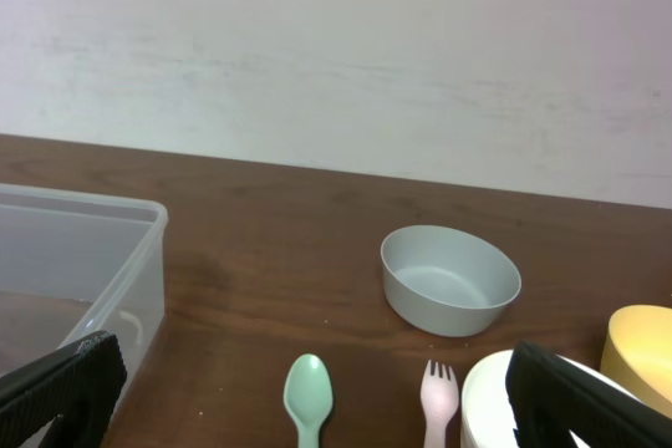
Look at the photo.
> If every pixel's y were replaced by height minus y, which side would the container near x=40, y=259 land on, right or left?
Left
> Is a small rightward camera yaw a good way to centre the container near x=40, y=259?
No
